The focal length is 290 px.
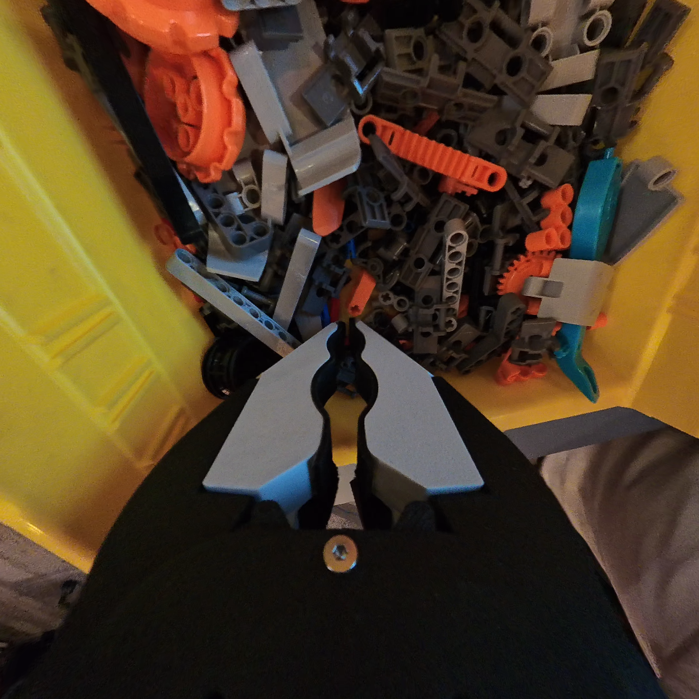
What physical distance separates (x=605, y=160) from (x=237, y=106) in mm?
125

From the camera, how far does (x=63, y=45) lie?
0.084 meters

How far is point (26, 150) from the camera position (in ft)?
0.242

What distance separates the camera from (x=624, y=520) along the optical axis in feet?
0.911

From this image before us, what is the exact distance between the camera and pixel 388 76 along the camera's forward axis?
0.088m

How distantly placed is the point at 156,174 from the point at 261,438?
85mm

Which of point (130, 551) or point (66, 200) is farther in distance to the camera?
point (66, 200)

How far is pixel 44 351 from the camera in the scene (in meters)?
0.072

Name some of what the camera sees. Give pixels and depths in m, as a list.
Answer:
- black tyre (226,363): 0.122 m
- yellow bin (75,264): 0.082 m
- long grey holed beam (230,291): 0.119 m
- small orange connector (361,293): 0.141 m
- orange toothed beam (431,155): 0.104 m

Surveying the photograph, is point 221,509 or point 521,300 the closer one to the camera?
point 221,509

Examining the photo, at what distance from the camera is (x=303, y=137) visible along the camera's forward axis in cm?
9.9

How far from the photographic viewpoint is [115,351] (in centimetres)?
9.0

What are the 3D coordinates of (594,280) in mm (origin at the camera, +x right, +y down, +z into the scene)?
(92, -26, 111)

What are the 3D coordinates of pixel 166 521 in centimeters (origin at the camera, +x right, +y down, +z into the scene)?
(-3.6, 3.4, 5.8)

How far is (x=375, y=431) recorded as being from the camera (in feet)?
0.254

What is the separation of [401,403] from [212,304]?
0.281 ft

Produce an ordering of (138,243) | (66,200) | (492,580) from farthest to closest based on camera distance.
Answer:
1. (138,243)
2. (66,200)
3. (492,580)

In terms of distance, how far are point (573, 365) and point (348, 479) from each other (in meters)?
0.172
